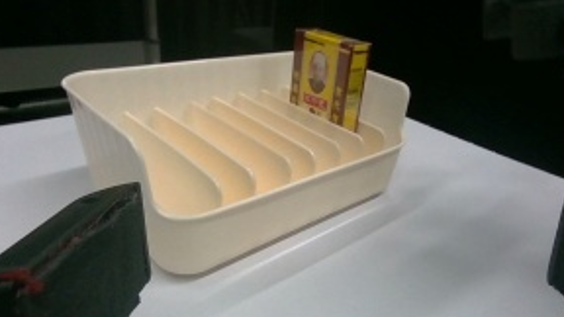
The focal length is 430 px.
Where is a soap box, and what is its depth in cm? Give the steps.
Pixel: (331, 57)
Opposite edges: (321, 115), (334, 34)
Size in the image = √((334 - 321)² + (115 - 34)²) = 82 px
Actual size ≈ 6.3 cm
Distance = focal length · actual size / size in the image = 430 · 6.3 / 82 = 33.0 cm
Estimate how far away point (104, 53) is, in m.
1.716
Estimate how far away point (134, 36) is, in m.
1.883
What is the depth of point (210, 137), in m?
0.319
